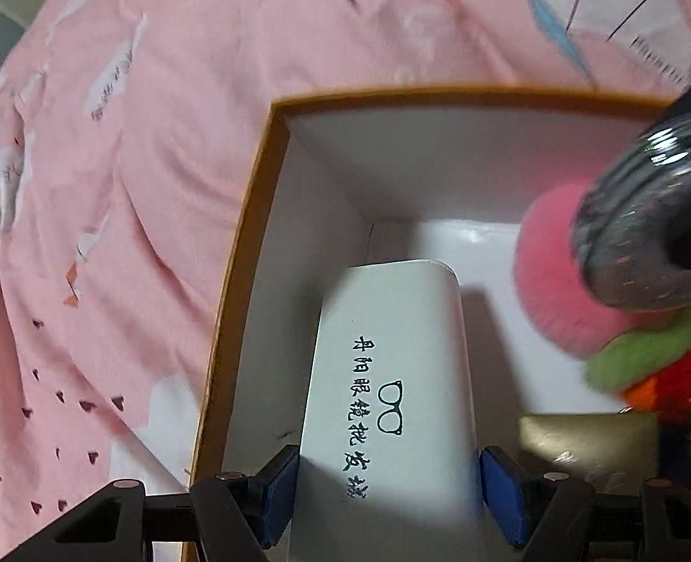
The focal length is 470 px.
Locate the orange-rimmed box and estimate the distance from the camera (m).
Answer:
(456, 98), 0.155 m

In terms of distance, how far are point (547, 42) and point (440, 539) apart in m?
0.205

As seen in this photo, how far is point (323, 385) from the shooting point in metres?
0.152

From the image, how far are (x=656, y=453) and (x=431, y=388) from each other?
0.276ft

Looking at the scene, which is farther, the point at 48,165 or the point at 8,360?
the point at 48,165

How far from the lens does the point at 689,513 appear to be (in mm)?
63

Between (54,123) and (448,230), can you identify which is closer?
(448,230)

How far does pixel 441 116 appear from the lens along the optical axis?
6.63 inches

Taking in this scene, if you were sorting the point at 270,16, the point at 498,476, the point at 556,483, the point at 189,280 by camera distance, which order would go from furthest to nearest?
the point at 189,280 → the point at 270,16 → the point at 498,476 → the point at 556,483

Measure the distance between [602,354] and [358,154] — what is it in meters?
0.132

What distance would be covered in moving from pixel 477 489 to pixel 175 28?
32.2 cm

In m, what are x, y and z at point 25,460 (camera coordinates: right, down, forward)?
(-0.287, 0.143, 0.324)

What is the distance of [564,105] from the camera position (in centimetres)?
14.3

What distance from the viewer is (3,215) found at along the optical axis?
1.670 ft

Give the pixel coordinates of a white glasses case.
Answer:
[393, 377]

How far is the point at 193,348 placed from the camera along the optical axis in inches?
10.61

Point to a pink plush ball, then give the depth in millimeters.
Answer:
[551, 294], 162 millimeters

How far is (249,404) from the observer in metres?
0.170

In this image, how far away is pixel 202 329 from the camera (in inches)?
10.63

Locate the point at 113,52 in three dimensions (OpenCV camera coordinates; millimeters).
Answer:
(-316, -315, 531)

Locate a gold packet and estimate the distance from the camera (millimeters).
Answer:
(583, 440), 144 millimeters
